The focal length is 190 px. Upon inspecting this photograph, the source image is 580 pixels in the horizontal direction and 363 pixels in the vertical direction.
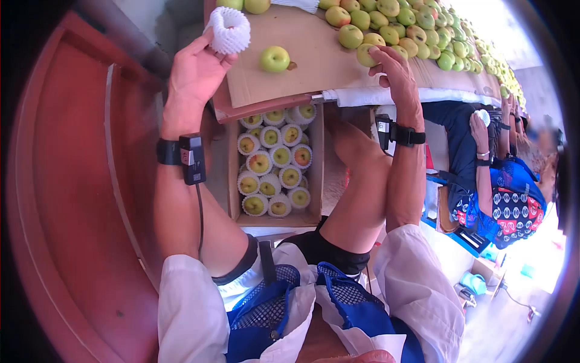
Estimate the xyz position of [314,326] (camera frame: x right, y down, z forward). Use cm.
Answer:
(4.3, 22.7, 23.8)

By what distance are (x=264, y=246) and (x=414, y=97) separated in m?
0.498

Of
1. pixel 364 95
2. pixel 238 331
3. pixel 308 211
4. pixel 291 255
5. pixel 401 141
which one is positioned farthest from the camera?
pixel 308 211

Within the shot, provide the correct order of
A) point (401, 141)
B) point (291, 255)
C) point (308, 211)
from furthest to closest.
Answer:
point (308, 211) → point (291, 255) → point (401, 141)

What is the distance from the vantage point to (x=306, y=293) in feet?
0.822

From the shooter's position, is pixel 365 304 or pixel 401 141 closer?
pixel 365 304

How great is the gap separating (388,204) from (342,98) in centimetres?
23.8

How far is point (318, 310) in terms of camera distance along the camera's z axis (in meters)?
0.272

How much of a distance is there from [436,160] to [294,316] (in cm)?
88.0

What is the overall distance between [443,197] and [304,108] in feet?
2.325

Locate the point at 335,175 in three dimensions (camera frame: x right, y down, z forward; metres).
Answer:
(0.205, -0.056, 0.794)

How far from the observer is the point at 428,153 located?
2.372ft

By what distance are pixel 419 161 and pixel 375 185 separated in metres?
0.111

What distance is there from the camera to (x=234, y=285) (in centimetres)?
39.0

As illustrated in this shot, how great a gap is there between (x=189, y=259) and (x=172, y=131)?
201 mm

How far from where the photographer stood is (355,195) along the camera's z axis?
0.411m

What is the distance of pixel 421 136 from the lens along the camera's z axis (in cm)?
26.1

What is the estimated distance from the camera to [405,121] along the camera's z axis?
0.880ft

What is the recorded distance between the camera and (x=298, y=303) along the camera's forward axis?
24.0 centimetres

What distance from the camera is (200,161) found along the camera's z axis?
0.720 feet

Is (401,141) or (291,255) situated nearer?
(401,141)

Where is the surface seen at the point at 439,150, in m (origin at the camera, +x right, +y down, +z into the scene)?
(0.697, -0.173, 0.627)
